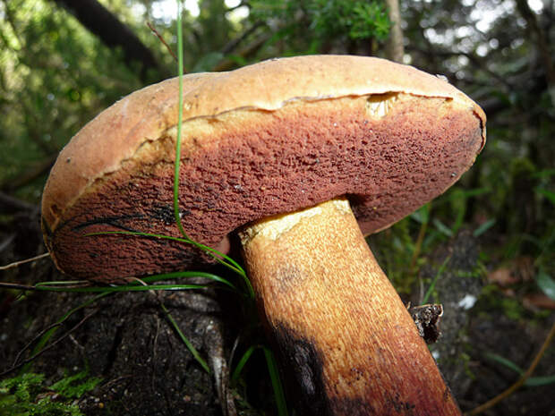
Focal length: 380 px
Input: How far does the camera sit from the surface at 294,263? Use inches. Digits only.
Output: 5.0
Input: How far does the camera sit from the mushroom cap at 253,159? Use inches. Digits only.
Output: 3.8
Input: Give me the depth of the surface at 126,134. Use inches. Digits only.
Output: 3.5
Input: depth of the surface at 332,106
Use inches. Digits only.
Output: 3.5
